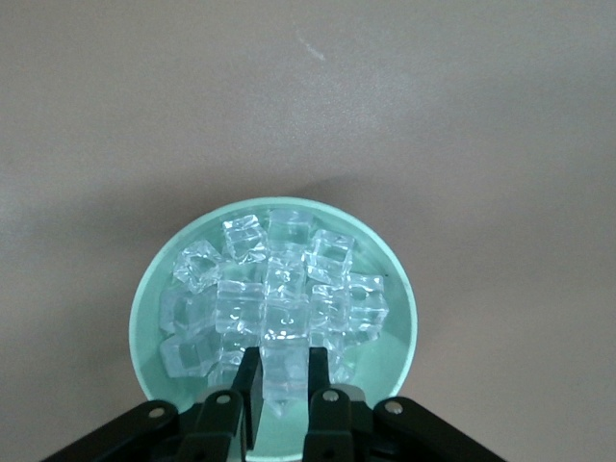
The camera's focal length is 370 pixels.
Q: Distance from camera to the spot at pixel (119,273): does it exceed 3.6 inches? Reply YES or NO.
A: YES
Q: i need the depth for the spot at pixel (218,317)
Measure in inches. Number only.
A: 7.4
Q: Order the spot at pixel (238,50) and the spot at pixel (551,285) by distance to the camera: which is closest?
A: spot at pixel (238,50)
